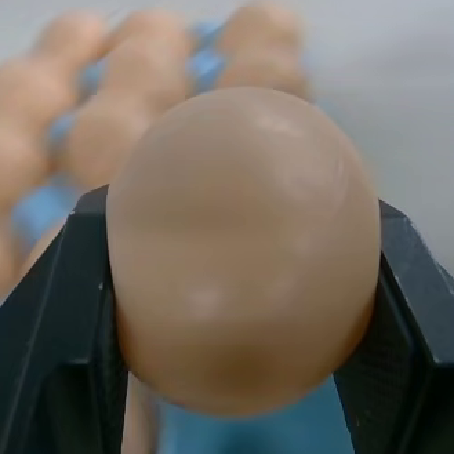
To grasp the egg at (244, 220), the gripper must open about 35 mm.
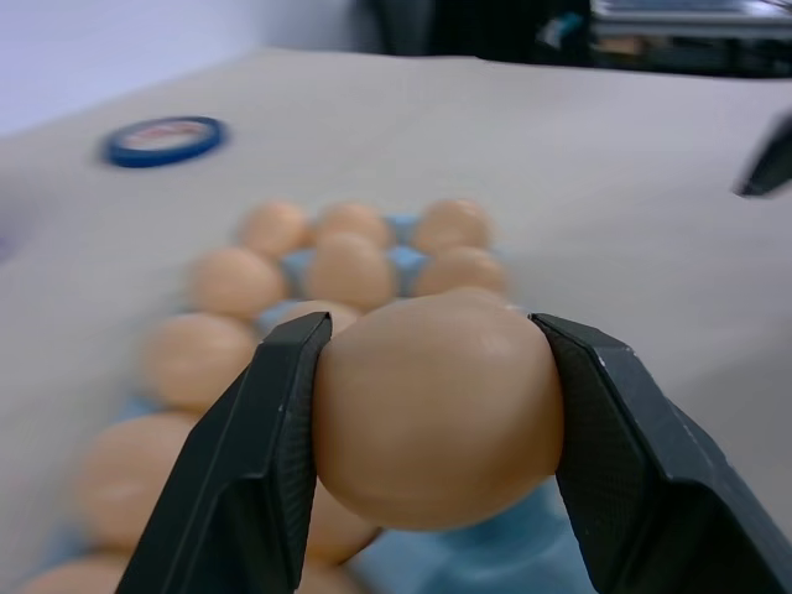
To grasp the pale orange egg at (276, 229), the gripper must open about 39 mm.
